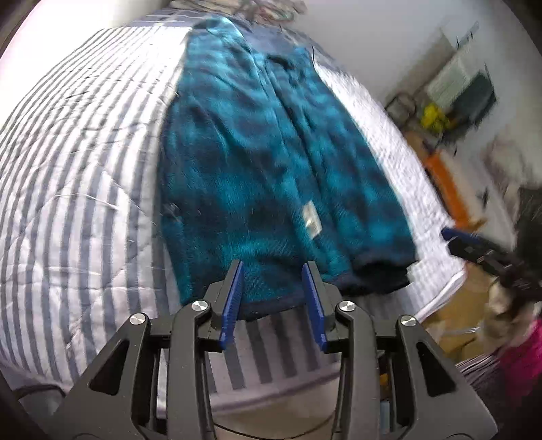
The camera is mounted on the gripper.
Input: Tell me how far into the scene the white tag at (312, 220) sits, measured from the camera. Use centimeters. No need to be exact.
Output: 19 cm.
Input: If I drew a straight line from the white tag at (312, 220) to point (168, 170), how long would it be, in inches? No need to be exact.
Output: 5 in.
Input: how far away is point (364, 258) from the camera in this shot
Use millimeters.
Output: 190 mm.
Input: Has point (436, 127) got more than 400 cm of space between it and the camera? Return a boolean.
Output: False
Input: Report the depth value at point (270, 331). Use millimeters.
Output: 151 mm.
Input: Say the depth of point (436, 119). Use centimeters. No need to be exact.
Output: 158 cm.
